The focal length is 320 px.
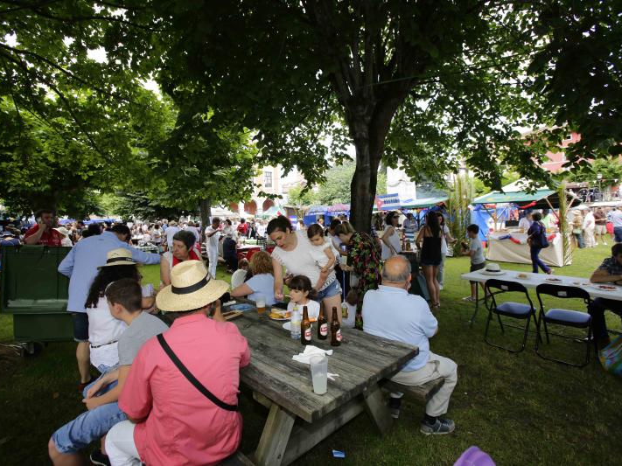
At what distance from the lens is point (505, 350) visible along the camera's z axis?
4766mm

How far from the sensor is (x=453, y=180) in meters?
15.7

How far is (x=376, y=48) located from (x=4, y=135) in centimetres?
715

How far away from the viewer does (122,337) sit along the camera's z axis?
212 centimetres

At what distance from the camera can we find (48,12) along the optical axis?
5075 mm

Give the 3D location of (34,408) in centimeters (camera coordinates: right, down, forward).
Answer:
(-297, 189, 335)

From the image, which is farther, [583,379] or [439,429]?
[583,379]

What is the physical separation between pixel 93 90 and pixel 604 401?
9.65 metres

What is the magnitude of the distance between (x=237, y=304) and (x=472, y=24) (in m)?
5.55

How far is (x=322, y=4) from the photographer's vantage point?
4.09 metres

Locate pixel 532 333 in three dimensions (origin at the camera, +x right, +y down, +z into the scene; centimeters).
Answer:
(365, 167, 544)

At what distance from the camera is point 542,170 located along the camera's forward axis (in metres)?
6.67

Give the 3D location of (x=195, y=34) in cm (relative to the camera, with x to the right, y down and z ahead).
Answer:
(-121, -207, 331)

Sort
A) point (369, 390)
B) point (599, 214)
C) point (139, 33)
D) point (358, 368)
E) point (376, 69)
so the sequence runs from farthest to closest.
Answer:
point (599, 214)
point (376, 69)
point (139, 33)
point (369, 390)
point (358, 368)

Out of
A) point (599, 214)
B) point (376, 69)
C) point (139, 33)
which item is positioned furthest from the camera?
point (599, 214)

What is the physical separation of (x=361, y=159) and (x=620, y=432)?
4236 millimetres

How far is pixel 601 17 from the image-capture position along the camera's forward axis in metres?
3.08

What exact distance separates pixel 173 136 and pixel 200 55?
111cm

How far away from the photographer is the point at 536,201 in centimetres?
1308

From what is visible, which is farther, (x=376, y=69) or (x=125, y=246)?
(x=376, y=69)

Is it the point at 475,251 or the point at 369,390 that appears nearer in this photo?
the point at 369,390

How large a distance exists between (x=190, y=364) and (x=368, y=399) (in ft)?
5.76

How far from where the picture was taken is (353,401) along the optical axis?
277 centimetres
